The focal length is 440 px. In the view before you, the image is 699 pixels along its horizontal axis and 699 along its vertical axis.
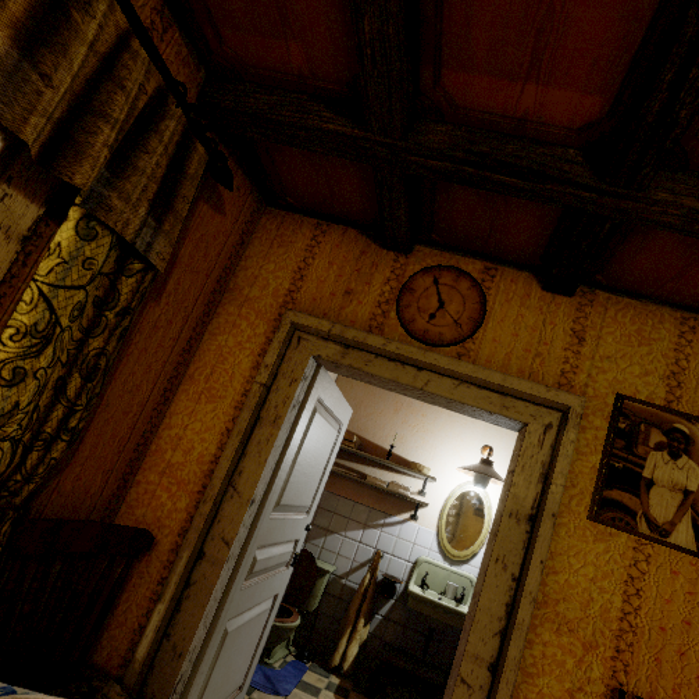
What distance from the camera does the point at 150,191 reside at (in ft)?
5.08

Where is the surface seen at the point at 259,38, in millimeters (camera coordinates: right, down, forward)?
(-316, -1101, 1708)

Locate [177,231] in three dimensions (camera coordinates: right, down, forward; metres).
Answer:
(-0.62, -0.42, 1.71)

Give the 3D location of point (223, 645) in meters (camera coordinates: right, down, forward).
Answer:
(-0.63, 1.49, 2.16)

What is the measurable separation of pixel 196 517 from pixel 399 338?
4.22 feet

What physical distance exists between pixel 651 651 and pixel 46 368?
2413 millimetres

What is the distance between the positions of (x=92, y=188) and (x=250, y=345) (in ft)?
3.59

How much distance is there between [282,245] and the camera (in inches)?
101

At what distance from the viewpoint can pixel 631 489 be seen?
1.82 m

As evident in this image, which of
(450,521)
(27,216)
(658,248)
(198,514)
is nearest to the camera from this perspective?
(27,216)

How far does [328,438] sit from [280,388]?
844 mm

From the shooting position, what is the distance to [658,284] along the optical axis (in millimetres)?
2023

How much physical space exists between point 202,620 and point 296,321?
1.45 meters

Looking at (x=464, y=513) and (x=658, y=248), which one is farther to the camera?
(x=464, y=513)

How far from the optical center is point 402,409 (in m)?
4.81

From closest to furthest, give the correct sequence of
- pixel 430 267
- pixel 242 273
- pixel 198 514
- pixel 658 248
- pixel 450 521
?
pixel 658 248 → pixel 198 514 → pixel 430 267 → pixel 242 273 → pixel 450 521

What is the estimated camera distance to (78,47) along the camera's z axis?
122 centimetres

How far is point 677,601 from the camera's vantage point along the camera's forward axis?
1654 mm

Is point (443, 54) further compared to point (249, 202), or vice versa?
point (249, 202)

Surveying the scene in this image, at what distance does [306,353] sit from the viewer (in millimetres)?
2288

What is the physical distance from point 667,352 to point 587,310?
16.0 inches

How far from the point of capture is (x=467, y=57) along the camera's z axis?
57.2 inches

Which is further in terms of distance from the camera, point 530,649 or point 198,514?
point 198,514
